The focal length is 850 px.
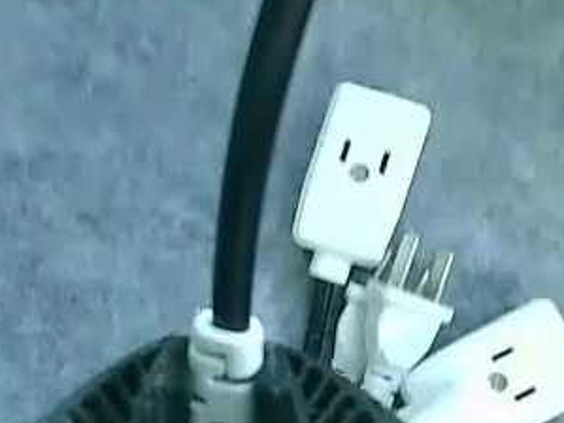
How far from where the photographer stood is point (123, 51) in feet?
0.898

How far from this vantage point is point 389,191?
9.60 inches

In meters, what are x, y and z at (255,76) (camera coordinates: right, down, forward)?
(-0.003, -0.016, 0.099)

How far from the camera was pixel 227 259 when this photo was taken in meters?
0.112

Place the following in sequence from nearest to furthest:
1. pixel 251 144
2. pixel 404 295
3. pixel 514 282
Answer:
pixel 251 144 → pixel 404 295 → pixel 514 282

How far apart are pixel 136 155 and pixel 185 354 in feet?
0.505

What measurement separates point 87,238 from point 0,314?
3.3 centimetres

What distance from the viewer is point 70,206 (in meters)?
0.261

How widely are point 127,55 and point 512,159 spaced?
5.01 inches

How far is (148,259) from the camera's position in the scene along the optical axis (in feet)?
0.846

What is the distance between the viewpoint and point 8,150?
0.265m

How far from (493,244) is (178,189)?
3.88 inches

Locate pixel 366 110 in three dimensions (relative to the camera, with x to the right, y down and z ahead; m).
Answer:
(0.025, -0.029, 0.246)

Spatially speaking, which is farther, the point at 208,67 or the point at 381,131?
the point at 208,67

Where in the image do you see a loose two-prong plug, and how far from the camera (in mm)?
(402,295), 229 mm

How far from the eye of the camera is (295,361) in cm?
12.2

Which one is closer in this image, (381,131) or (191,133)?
(381,131)

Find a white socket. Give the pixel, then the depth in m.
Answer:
[364,174], 0.245 m

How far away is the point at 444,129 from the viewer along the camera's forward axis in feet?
0.887
